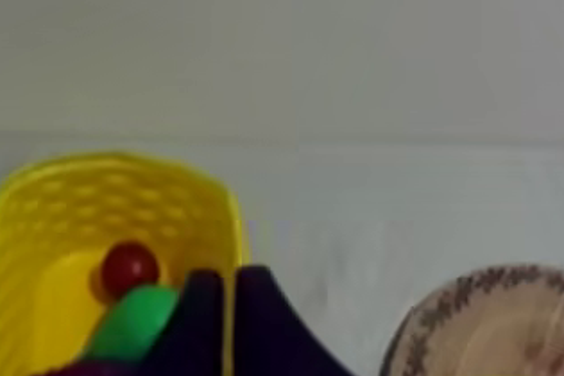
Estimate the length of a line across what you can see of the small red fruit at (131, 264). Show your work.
Physical size ≈ 4.7 cm
Edges: (101, 278), (152, 256)
Size in pixels = √((152 − 101)² + (278 − 256)²) = 56 px
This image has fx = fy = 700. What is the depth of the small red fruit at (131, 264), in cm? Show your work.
Depth = focal length × physical size / size in pixels = 700 × 4.7 / 56 = 58.8 cm
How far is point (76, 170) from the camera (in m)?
0.550
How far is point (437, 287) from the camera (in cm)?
60.8
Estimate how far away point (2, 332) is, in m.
0.469
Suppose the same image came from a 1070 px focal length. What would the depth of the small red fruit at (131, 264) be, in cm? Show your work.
Depth = focal length × physical size / size in pixels = 1070 × 4.7 / 56 = 89.8 cm
